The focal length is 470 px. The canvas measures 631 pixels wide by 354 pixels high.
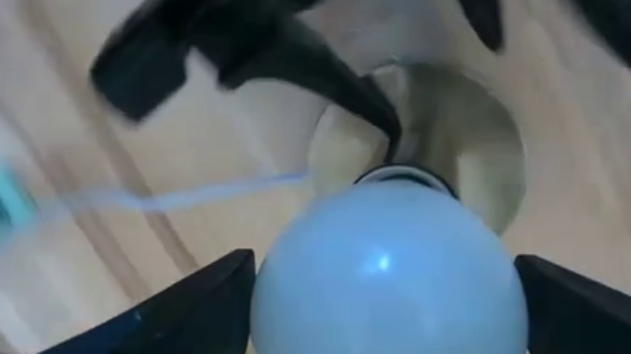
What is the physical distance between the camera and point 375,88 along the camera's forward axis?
0.693 feet

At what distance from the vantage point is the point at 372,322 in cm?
8.4

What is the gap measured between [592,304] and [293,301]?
0.052m

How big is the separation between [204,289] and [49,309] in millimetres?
277

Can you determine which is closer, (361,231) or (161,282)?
(361,231)

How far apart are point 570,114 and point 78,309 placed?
0.989 feet

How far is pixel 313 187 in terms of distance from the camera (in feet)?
0.786

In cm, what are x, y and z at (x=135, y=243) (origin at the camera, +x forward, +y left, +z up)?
(27.5, 10.5, -3.9)

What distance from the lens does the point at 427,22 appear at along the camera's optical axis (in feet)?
0.674

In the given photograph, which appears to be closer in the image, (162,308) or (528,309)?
(162,308)

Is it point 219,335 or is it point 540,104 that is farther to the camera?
point 540,104

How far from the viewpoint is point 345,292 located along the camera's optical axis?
86mm

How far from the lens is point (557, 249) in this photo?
8.53 inches

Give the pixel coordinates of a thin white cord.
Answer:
(197, 192)

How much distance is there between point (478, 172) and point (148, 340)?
0.601 feet

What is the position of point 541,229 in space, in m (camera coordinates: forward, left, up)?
(0.216, -0.107, -0.025)

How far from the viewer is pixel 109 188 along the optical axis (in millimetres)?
268

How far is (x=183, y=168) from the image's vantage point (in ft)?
0.832
